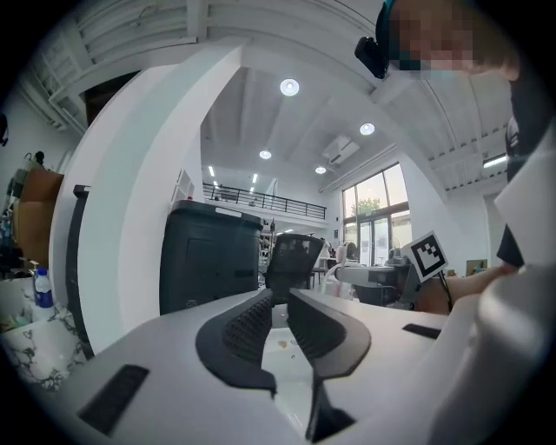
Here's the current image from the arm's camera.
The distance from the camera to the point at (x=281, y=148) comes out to 534 cm.
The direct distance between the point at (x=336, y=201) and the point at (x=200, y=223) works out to 679 cm.
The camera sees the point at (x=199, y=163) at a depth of 261 cm.
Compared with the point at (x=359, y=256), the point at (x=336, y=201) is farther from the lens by 131 cm.
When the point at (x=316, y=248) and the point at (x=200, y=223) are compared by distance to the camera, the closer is the point at (x=200, y=223).
